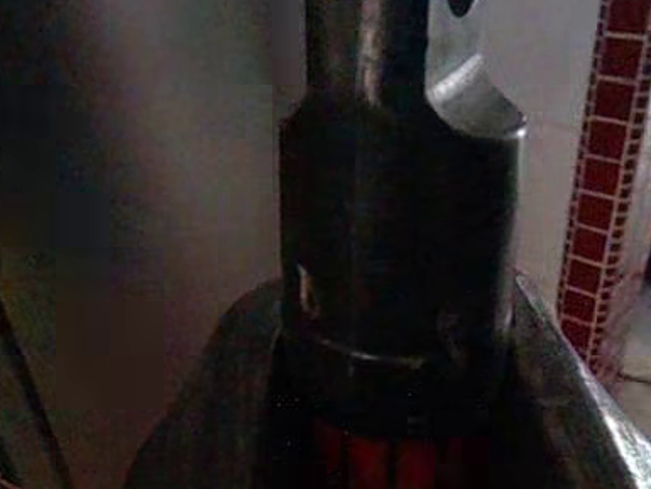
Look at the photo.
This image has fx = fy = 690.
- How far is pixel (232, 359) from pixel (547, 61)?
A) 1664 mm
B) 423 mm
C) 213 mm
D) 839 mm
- D
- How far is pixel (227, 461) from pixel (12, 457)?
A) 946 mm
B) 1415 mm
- A
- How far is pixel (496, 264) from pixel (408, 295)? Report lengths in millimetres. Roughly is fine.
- 9 mm
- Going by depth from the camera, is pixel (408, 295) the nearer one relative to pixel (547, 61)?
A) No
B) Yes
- B
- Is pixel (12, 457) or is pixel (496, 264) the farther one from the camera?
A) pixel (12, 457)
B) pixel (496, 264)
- A
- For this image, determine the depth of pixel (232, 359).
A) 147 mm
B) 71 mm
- B
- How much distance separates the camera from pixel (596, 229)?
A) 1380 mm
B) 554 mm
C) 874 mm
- C
